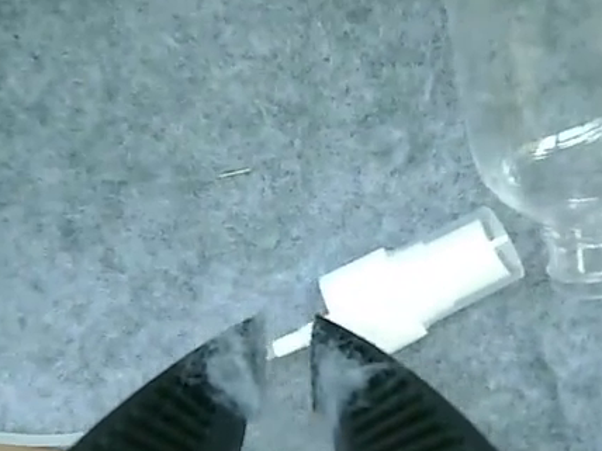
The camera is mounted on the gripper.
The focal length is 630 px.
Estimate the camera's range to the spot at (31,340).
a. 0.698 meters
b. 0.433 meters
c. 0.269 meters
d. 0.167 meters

d

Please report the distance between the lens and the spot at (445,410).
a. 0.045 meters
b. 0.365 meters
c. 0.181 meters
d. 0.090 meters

d

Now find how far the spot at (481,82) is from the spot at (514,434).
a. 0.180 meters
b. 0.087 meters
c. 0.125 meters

b

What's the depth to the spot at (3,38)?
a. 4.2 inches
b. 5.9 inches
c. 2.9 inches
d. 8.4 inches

b

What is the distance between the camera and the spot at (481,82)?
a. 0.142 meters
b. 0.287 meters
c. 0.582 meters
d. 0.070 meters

a

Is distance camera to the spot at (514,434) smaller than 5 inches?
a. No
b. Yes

a

